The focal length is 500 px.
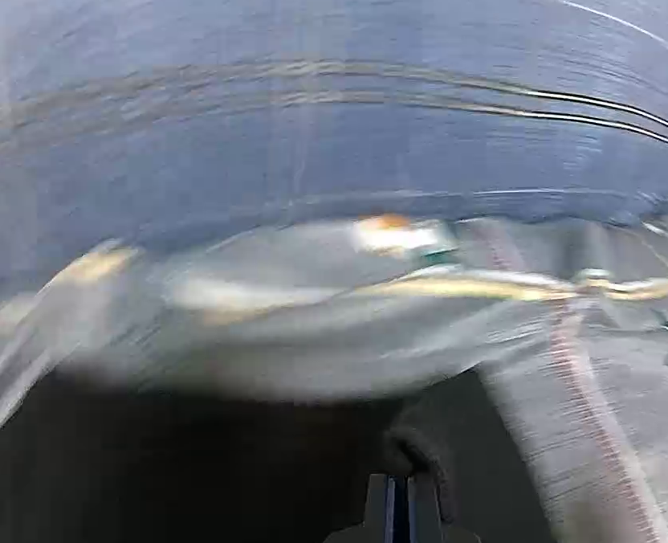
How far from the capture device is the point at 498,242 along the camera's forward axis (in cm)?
32.8

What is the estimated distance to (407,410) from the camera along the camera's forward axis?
22.0 centimetres

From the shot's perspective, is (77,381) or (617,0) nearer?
(77,381)

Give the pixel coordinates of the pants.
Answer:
(421, 448)

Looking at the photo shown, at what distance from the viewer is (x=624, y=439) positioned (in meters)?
0.24

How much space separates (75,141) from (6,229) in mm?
48

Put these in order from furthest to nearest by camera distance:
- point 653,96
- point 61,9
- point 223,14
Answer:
point 653,96 → point 223,14 → point 61,9

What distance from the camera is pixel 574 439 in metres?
0.23

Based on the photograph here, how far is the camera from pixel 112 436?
17.8 cm

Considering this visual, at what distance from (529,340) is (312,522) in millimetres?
163

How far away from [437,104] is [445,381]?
0.14m

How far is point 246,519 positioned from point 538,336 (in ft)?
0.63

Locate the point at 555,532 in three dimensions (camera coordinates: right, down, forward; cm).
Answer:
(10.2, 12.0, 19.0)

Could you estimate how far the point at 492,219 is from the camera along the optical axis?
331 mm

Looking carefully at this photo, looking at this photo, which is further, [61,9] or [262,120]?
[262,120]

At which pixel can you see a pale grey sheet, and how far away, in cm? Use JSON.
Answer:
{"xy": [664, 436], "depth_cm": 24.7}

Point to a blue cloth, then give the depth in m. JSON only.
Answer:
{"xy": [262, 75], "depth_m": 0.200}

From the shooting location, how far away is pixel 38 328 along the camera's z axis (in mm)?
204

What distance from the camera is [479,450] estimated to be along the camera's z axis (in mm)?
211

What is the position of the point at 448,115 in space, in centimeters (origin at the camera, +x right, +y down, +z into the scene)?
(5.8, -8.5, 25.2)
